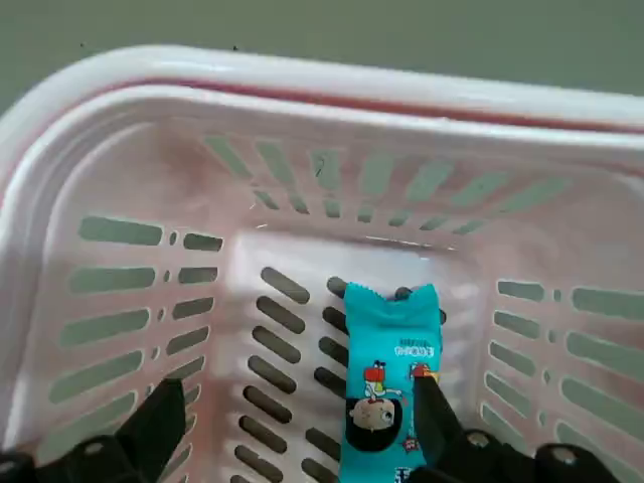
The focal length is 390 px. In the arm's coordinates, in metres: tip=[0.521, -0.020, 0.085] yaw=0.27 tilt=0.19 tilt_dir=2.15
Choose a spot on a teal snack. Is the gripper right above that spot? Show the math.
Teal snack: at (391, 392)
Where the gripper would land: (317, 343)
Offset right in the image ~ 0.041 m
Offset up in the image ~ -0.018 m
Image right, in the arm's axes = (cos(yaw), sin(yaw)) = (cos(0.27), sin(0.27)) = (0.964, 0.267)
Image up, in the arm's axes = (-sin(yaw), cos(yaw)) = (-0.267, 0.964)
Move = offset right * image right + offset up * image up = 0.041 * (0.964, 0.267) + (-0.018) * (-0.267, 0.964) = (0.044, -0.006) m
Goal = tip + move = (0.521, -0.020) + (0.044, -0.006) = (0.565, -0.026) m
Length of the move = sqrt(0.044**2 + (-0.006)**2) = 0.044 m
Lined up (within 0.02 m)? 0.044 >= 0.02, so no
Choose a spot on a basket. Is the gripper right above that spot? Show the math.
Basket: at (302, 90)
Where the gripper would land: (317, 343)
Offset right in the image ~ 0.009 m (measured parallel to the ground, though from here the point appears left of the landing spot)
Offset up in the image ~ 0.085 m
Image right, in the arm's axes = (cos(yaw), sin(yaw)) = (cos(0.27), sin(0.27)) = (0.964, 0.267)
Image up, in the arm's axes = (-sin(yaw), cos(yaw)) = (-0.267, 0.964)
Move = offset right * image right + offset up * image up = 0.009 * (0.964, 0.267) + 0.085 * (-0.267, 0.964) = (-0.014, 0.084) m
Goal = tip + move = (0.521, -0.020) + (-0.014, 0.084) = (0.507, 0.064) m
Length of the move = sqrt((-0.014)**2 + 0.084**2) = 0.085 m
Lined up (within 0.02 m)? 0.085 >= 0.02, so no
